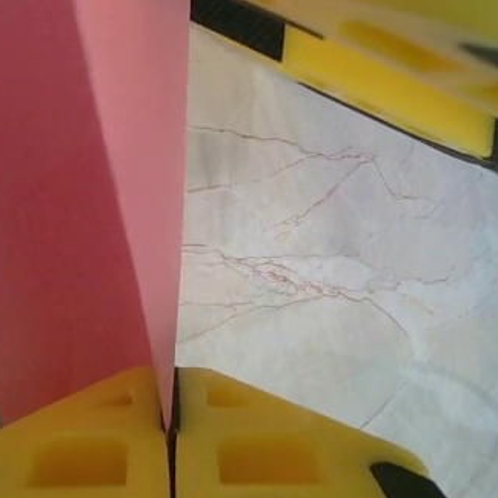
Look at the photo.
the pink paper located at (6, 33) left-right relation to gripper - left
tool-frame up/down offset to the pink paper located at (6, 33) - up: 5.6 centimetres
